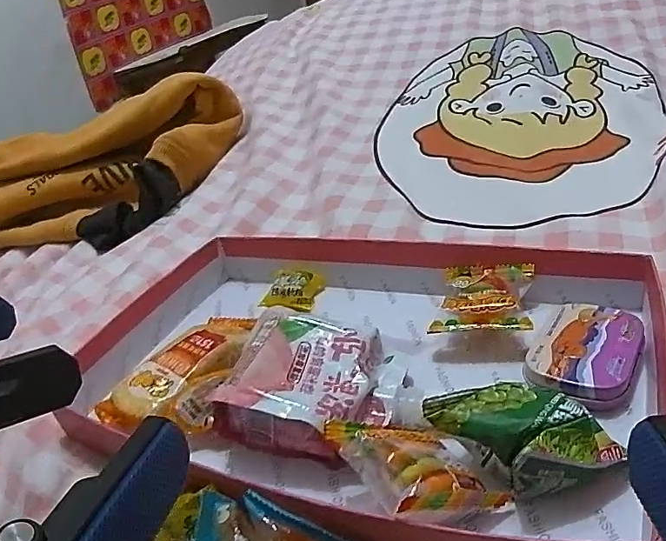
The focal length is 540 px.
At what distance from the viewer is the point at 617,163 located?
0.373 metres

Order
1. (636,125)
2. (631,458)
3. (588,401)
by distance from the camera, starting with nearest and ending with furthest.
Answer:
1. (631,458)
2. (588,401)
3. (636,125)

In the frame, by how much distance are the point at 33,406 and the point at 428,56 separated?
0.559m

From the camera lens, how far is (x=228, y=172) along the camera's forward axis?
1.725ft

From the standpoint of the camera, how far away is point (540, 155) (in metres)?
0.406

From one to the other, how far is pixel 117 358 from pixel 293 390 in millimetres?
140

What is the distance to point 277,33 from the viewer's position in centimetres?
77.4

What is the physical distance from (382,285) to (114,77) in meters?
2.065

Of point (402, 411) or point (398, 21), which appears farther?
point (398, 21)

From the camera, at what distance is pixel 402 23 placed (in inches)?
25.23

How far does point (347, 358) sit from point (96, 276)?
28.1 cm

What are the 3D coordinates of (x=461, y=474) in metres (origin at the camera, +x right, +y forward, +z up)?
(0.042, 0.171, -0.070)

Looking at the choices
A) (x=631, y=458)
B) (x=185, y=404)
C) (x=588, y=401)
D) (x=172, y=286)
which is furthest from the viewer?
(x=172, y=286)

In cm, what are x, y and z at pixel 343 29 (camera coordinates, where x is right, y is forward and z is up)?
(0.7, 68.0, 32.8)

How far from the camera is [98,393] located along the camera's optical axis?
0.281 metres

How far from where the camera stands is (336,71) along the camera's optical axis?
0.604 metres

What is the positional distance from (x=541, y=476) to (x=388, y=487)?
5.1 centimetres

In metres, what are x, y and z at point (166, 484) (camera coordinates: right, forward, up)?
(-0.035, 0.100, -0.043)

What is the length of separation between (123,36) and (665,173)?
2.221m

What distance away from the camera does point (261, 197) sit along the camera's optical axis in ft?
1.477

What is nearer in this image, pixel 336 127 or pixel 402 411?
pixel 402 411

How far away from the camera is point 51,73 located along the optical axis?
1.706 metres

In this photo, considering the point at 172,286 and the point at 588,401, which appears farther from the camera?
the point at 172,286
